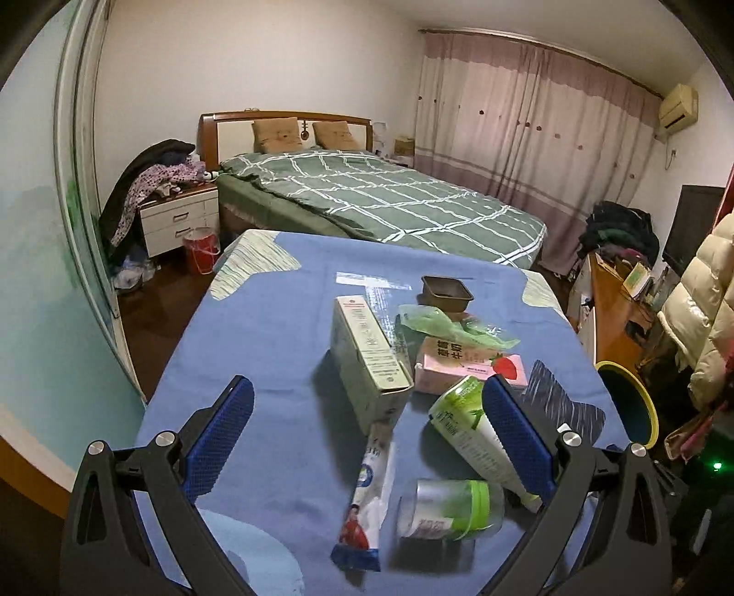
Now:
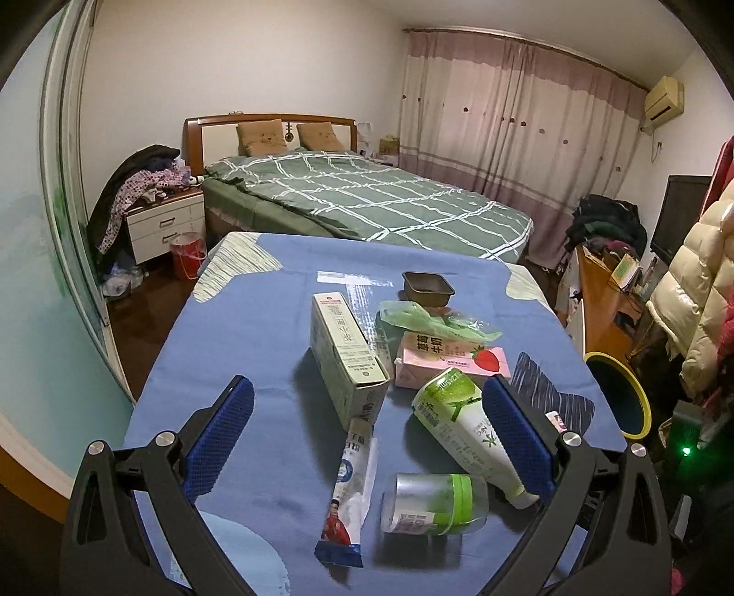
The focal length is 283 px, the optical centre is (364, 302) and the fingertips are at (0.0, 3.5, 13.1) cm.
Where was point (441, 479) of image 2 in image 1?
[459, 485]
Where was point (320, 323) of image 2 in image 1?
[343, 326]
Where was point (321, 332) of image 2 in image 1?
[343, 335]
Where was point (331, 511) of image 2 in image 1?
[351, 516]
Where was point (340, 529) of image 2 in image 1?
[359, 533]
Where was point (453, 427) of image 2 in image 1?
[473, 435]
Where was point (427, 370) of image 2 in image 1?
[447, 376]
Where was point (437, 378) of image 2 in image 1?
[457, 385]
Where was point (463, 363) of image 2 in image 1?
[482, 370]
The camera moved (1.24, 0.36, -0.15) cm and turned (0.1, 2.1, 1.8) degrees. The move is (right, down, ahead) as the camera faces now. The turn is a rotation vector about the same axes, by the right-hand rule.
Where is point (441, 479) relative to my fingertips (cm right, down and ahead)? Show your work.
Match in image 1: (459, 485)
Lens distortion: too large to triangulate
Depth by eye ≈ 17.2 cm
Right of the camera ≈ 5.7 cm
Down from the camera ≈ 13.0 cm
Offset = (right, down, depth) - fingertips = (5.7, 13.0, 17.2) - (0.0, 3.5, 13.1) = (5.7, 9.5, 4.1) cm
Between the fingers? no
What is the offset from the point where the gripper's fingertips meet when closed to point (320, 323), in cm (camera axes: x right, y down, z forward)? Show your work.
Match in image 1: (343, 326)
Lens distortion: too large to triangulate
Depth by eye ≈ 26.4 cm
Right of the camera = (x - centre x) * depth / focal length = (320 - 364) * 26.4 / 283 = -4.1 cm
Down from the camera = (y - centre y) * depth / focal length = (323 - 302) * 26.4 / 283 = 2.0 cm
Offset = (right, down, depth) - fingertips = (-4.1, 2.0, 26.4) - (0.0, 3.5, 13.1) = (-4.1, -1.5, 13.3) cm
Between the fingers? no
